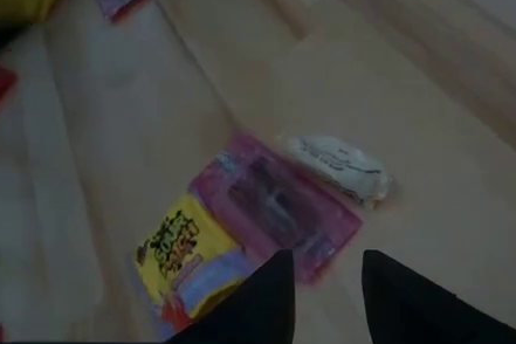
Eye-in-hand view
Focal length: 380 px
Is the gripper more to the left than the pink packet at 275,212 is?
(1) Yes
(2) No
2
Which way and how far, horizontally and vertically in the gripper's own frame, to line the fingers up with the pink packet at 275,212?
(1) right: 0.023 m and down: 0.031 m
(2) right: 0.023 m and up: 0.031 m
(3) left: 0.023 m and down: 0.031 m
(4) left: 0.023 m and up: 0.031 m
3
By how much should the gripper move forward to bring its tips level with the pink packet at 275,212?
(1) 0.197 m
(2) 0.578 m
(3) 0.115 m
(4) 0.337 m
3
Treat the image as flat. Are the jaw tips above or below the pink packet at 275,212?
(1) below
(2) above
1
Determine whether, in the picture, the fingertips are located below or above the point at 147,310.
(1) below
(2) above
2
